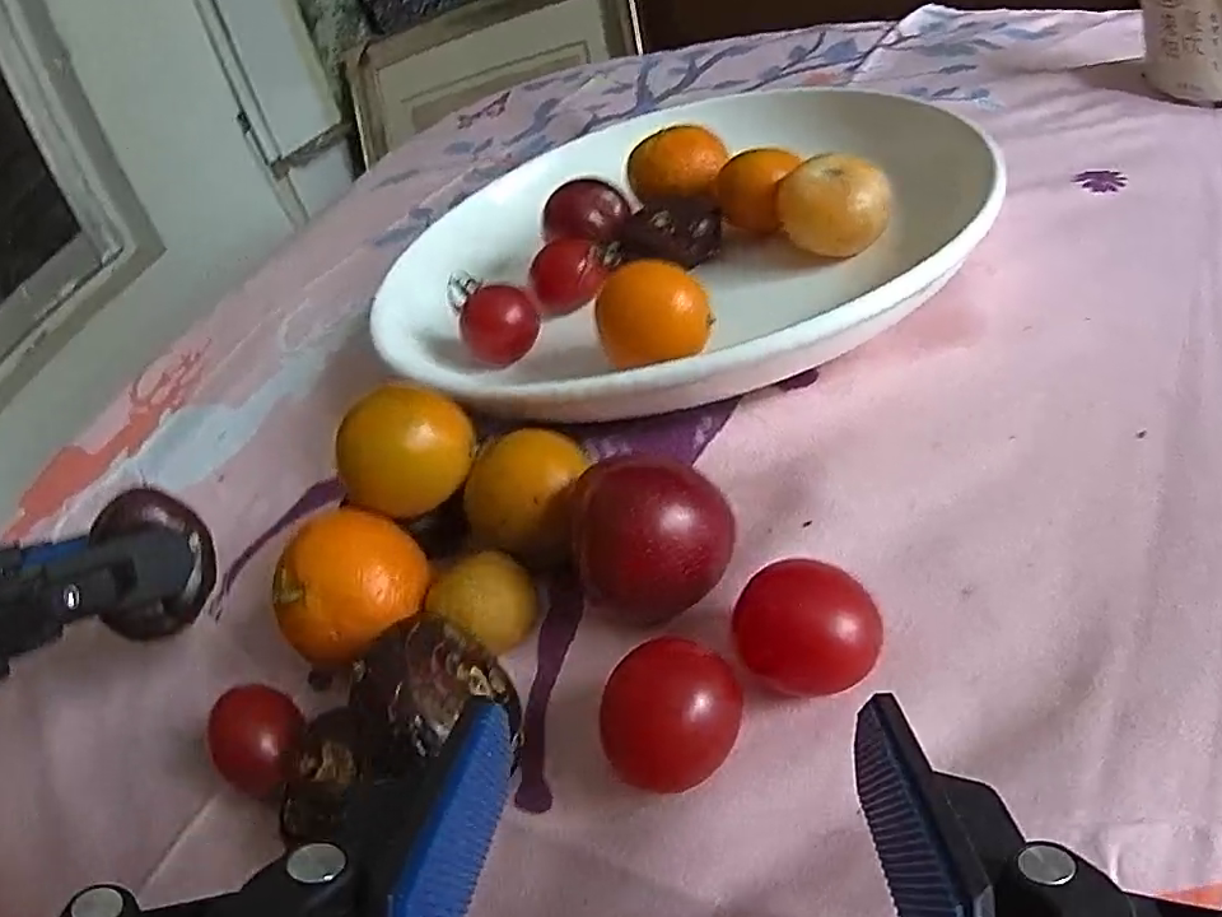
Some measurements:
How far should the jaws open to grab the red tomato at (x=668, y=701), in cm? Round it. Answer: It measures about 3 centimeters.
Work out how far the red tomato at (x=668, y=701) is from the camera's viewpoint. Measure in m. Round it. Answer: 0.15 meters.
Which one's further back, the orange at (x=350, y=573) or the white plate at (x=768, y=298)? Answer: the white plate
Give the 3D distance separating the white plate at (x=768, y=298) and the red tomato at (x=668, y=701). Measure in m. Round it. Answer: Around 0.17 meters, point to point.
